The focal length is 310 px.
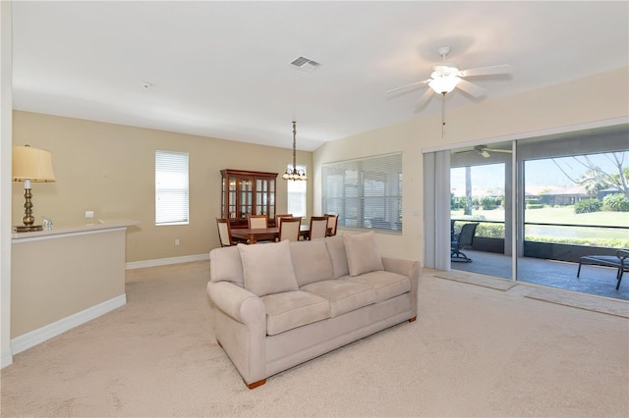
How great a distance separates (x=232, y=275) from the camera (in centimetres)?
267

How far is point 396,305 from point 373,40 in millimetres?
2726

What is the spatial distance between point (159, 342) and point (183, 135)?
4874 mm

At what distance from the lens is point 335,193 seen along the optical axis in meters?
8.05

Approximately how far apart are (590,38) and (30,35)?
563cm

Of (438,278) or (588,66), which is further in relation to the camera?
(438,278)

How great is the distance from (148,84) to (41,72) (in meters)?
1.19

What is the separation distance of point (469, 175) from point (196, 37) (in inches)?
186

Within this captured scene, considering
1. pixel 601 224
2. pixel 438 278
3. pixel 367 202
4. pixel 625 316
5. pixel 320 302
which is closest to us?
pixel 320 302

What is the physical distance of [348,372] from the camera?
231cm

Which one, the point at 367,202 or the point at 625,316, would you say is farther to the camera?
the point at 367,202

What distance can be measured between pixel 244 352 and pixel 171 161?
5394 millimetres

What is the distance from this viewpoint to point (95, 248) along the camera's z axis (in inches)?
138

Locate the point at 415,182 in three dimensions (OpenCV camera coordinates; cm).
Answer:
(199, -52, 604)

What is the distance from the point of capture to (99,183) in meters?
5.60

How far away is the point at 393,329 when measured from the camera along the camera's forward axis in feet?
10.1

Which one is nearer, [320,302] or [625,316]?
[320,302]

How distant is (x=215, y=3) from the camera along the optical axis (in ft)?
8.39

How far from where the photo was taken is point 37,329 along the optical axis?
282 cm

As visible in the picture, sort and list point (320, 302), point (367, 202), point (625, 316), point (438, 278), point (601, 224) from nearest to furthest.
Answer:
1. point (320, 302)
2. point (625, 316)
3. point (601, 224)
4. point (438, 278)
5. point (367, 202)

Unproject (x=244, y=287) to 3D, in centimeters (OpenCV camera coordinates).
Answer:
(-62, 69, 267)

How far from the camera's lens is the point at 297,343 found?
232 centimetres

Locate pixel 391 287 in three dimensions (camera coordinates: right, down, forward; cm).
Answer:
(76, 77, 302)
